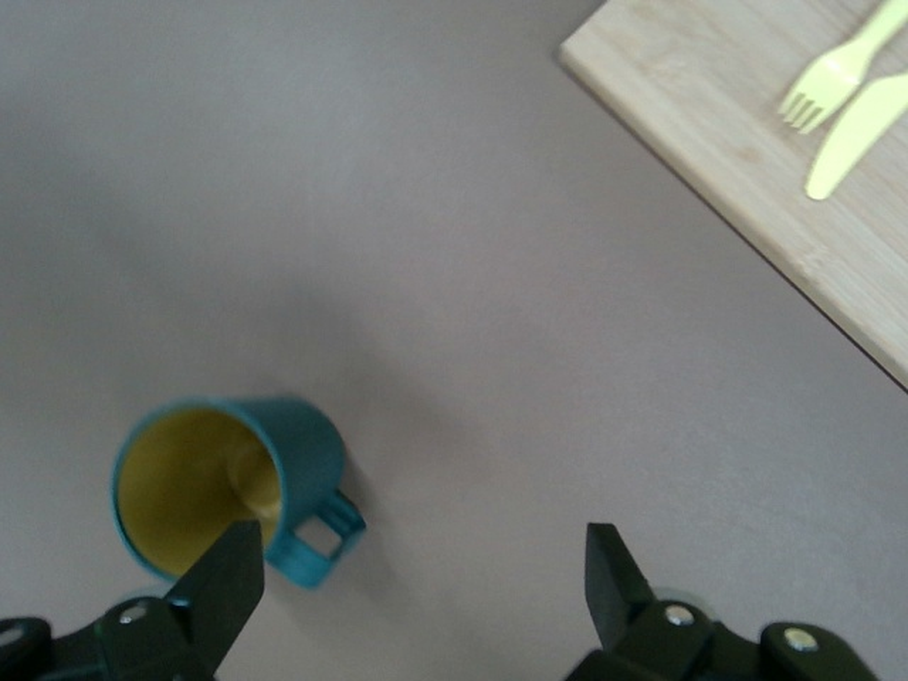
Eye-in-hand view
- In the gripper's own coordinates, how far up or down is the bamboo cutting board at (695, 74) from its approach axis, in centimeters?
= 20.3 up
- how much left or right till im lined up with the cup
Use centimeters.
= 13.6 to the left
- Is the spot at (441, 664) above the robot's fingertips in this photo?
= no
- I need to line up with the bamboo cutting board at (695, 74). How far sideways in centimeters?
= 14.4 to the right
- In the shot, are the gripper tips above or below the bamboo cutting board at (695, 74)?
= below
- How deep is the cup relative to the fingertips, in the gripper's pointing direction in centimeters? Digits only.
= 15.1
